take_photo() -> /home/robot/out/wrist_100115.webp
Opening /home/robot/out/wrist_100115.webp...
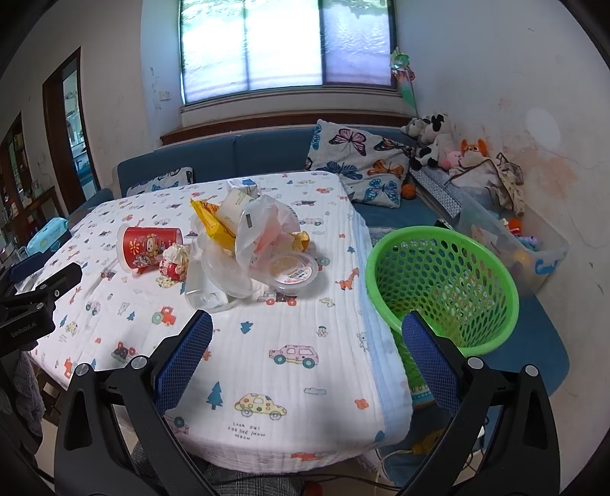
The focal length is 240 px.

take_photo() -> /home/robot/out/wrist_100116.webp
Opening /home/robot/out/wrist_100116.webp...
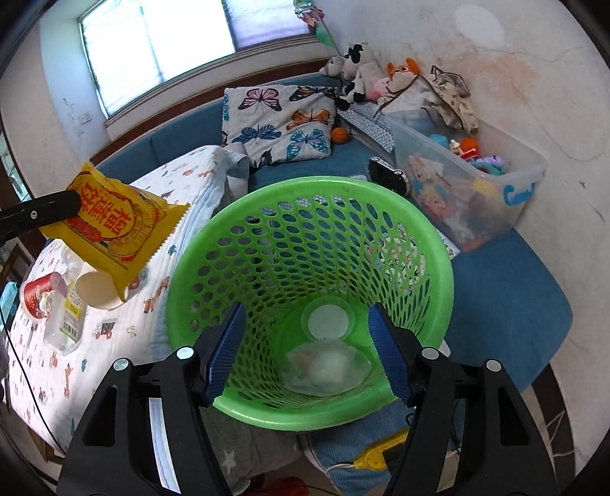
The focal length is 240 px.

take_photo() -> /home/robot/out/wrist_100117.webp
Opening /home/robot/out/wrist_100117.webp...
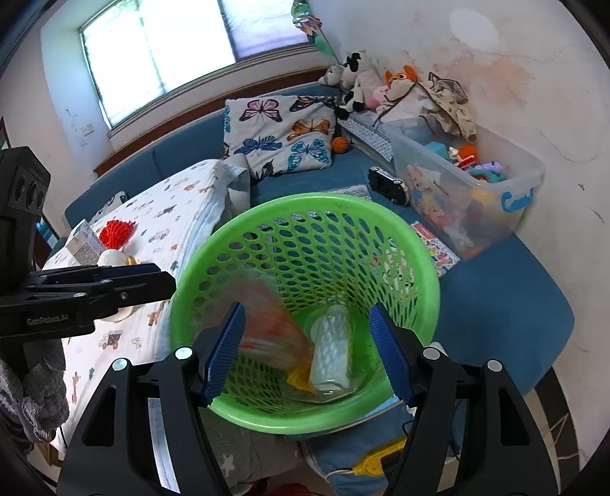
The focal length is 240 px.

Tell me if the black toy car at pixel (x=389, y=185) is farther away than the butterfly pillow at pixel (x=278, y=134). no
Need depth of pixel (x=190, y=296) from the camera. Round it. 24 centimeters
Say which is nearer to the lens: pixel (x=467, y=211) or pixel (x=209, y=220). pixel (x=209, y=220)
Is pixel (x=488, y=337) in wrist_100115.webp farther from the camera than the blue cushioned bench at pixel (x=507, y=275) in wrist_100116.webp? no
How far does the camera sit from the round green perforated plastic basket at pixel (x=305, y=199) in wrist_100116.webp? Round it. 30 centimeters
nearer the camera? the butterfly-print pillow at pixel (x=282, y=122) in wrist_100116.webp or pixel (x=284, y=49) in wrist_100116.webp the butterfly-print pillow at pixel (x=282, y=122) in wrist_100116.webp
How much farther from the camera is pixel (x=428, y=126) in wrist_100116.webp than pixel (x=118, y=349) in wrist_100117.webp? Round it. 43 centimeters
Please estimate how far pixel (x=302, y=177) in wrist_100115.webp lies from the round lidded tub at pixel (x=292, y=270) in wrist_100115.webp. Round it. 44 centimeters
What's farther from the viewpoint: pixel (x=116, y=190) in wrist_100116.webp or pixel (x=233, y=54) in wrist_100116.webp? pixel (x=233, y=54) in wrist_100116.webp
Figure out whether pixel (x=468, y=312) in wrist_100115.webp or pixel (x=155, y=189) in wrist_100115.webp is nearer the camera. pixel (x=468, y=312) in wrist_100115.webp
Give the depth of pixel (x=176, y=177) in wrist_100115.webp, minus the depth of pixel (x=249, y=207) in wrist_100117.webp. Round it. 46 centimeters
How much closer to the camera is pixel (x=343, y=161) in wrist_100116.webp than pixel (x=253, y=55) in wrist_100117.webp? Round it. 50 centimeters
